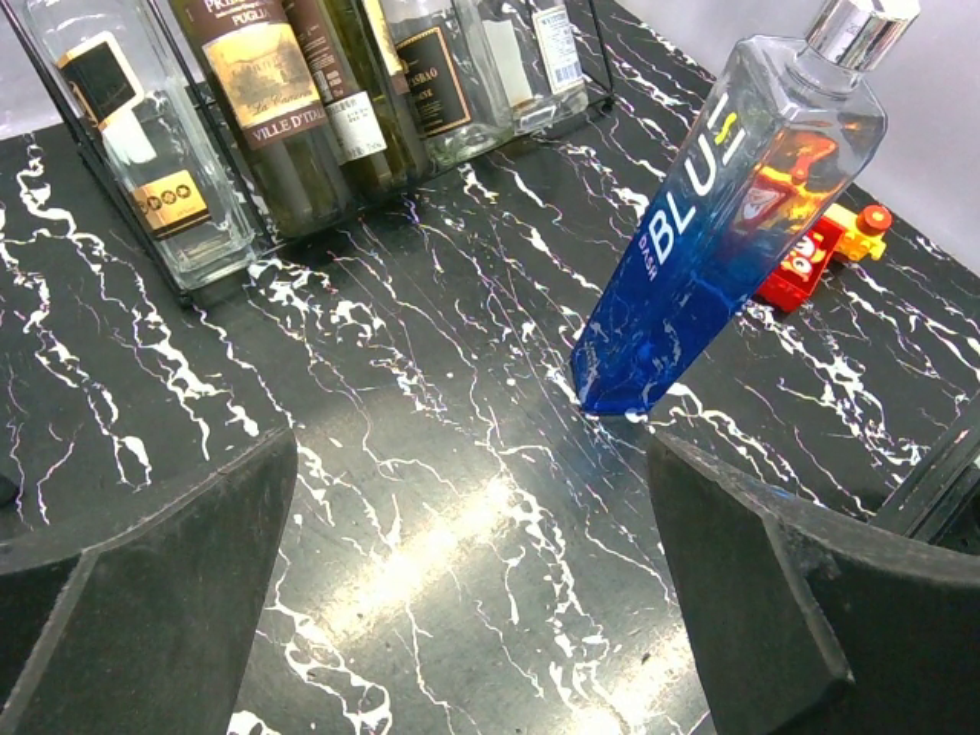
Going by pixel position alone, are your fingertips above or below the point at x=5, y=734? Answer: The fingertips appear above the point at x=5, y=734 in the 2D image.
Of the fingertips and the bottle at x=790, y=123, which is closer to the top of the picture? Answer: The bottle at x=790, y=123 is nearer the top of the picture than the fingertips.
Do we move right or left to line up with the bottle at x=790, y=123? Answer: My answer: right.
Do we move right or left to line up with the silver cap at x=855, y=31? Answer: My answer: right.
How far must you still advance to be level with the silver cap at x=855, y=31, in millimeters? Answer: Estimated 164 millimeters.
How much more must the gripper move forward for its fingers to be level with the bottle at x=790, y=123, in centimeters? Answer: 15.6 centimeters forward.
